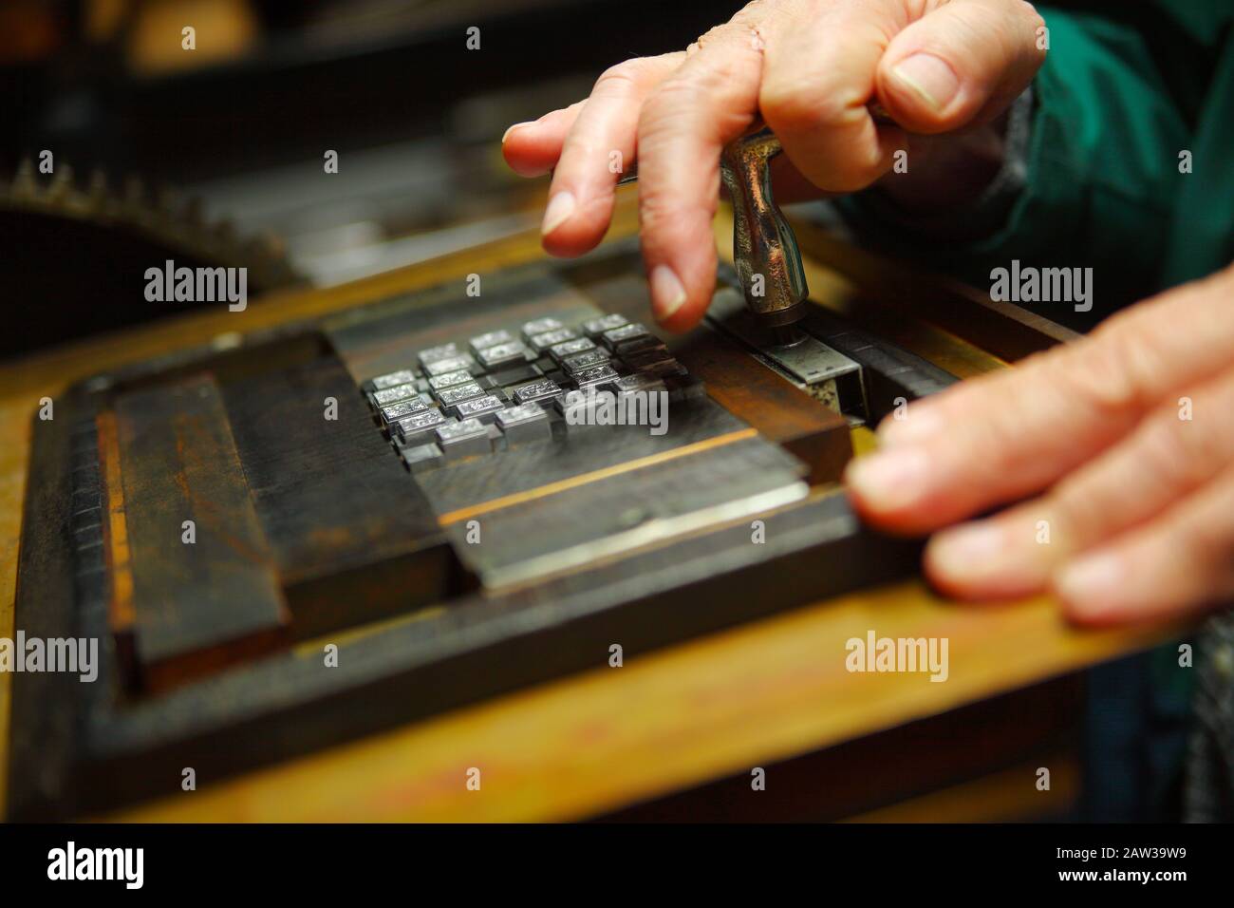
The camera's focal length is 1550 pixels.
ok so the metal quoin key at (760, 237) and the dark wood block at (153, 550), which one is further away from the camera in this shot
I'd go with the metal quoin key.
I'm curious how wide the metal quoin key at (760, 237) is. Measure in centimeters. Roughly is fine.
Probably around 7 cm.
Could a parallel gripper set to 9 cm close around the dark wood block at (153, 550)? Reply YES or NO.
YES
